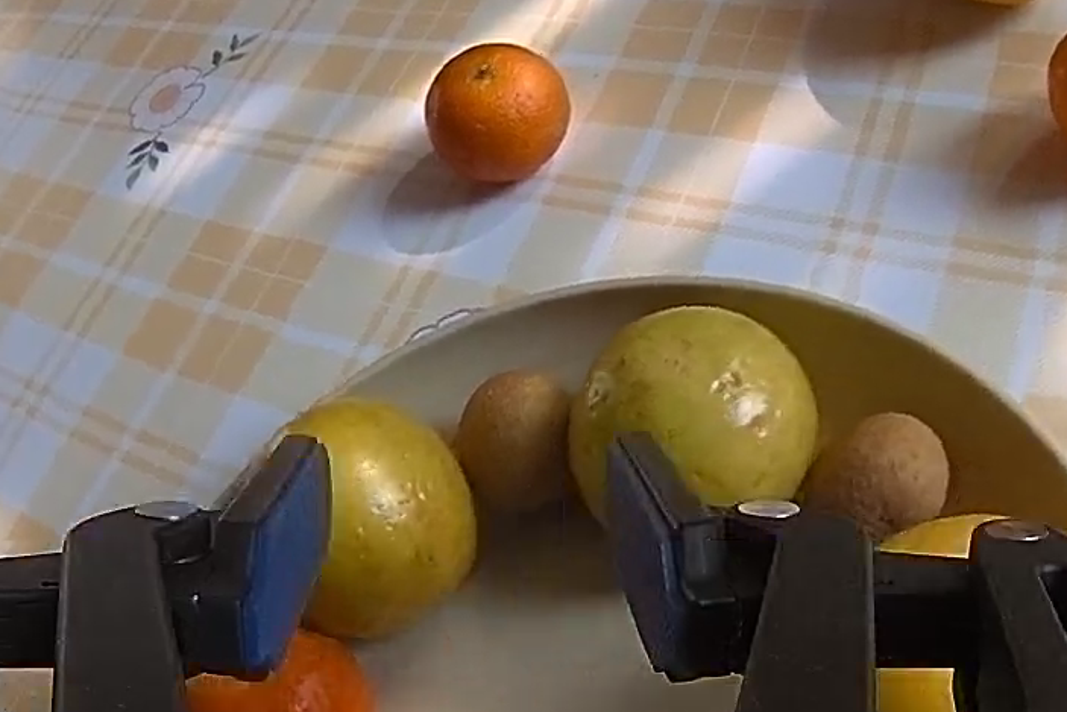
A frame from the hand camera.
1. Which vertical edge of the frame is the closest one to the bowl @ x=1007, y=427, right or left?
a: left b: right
b
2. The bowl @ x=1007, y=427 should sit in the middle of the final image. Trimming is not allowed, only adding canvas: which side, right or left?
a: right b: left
a
